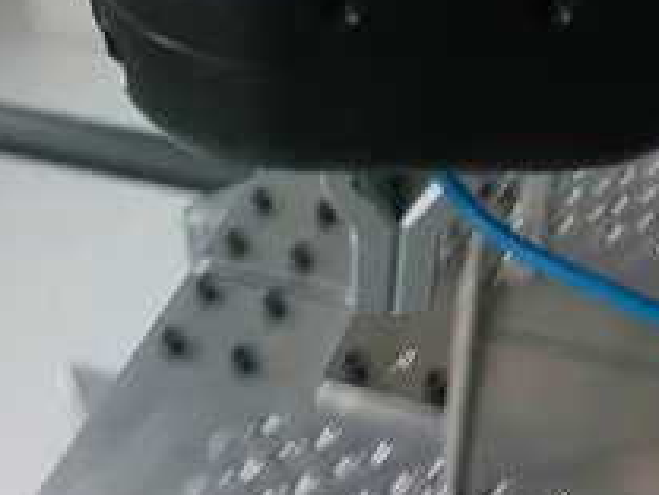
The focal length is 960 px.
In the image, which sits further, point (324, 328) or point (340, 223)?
point (340, 223)

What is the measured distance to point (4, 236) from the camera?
58.44 inches

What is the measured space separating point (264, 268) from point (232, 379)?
6.1cm

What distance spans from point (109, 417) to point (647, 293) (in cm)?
21.4

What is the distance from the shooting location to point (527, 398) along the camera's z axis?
1.140 ft

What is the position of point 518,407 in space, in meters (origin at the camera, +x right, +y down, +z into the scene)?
(0.067, 0.057, 0.344)

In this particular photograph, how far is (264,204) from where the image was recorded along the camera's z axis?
43.2 cm

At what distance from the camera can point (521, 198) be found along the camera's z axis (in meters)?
0.426

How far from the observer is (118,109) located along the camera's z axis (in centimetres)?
172.9

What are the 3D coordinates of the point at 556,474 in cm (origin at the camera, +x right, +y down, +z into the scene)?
(7.5, 7.5, 32.4)

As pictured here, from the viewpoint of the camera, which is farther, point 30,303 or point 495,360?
point 30,303

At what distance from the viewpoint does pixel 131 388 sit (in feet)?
1.171

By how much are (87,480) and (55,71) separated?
5.323 ft

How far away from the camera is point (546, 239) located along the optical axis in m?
0.410

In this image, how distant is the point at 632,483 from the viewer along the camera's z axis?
32.0 cm

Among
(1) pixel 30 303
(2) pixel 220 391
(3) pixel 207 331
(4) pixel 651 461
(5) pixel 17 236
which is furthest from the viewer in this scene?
(5) pixel 17 236

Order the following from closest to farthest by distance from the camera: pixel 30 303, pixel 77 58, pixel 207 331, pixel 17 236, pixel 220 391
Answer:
pixel 220 391
pixel 207 331
pixel 30 303
pixel 17 236
pixel 77 58

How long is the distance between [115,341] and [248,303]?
38.24 inches

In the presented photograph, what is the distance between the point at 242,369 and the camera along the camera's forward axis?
361mm

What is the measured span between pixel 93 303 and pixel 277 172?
98.0cm

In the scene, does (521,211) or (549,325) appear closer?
(549,325)

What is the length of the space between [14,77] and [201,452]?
1637 millimetres

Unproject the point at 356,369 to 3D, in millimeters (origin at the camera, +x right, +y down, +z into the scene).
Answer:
(10, 45, 352)
